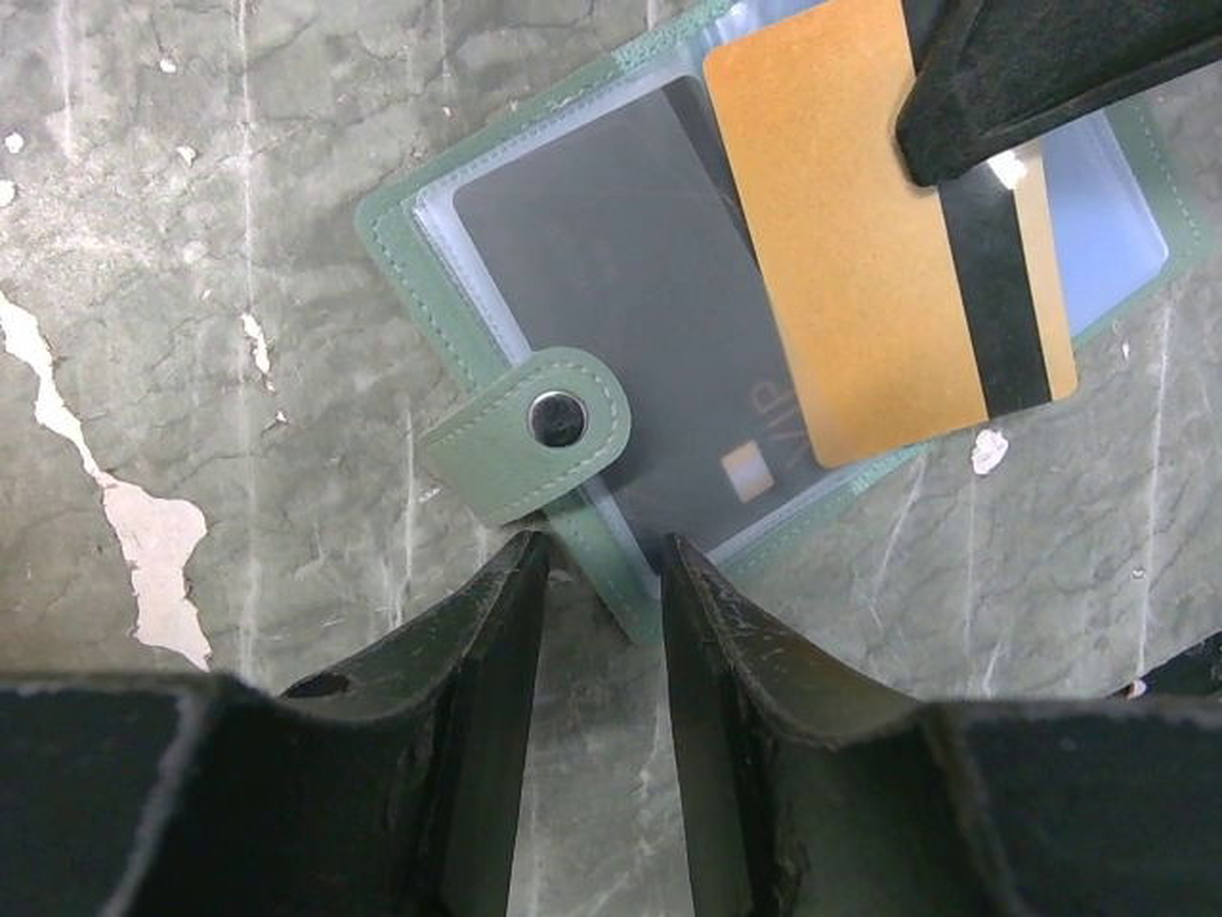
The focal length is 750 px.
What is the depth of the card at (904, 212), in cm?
13.7
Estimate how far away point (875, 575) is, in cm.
17.0
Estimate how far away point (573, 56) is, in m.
0.145
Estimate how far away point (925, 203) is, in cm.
14.1
